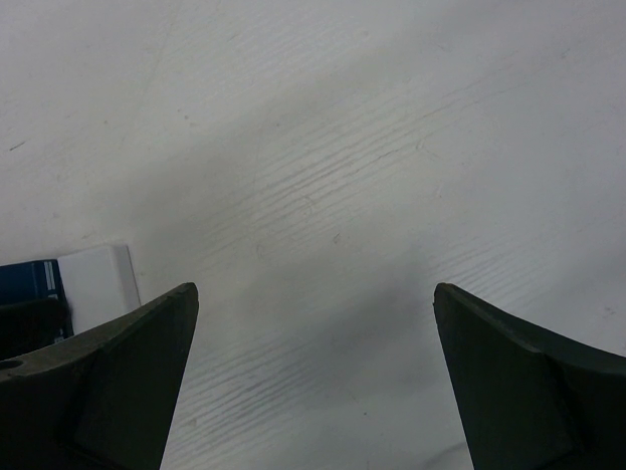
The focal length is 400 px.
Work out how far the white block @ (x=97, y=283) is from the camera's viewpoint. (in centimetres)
About 18.8 cm.
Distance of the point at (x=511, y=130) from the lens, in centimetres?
About 18.0 cm.
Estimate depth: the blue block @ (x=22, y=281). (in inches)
About 7.4 in.
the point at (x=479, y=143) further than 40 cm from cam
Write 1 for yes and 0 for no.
0
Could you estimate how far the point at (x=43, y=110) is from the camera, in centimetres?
About 20.1 cm.
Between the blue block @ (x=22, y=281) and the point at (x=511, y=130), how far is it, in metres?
About 0.241 m.
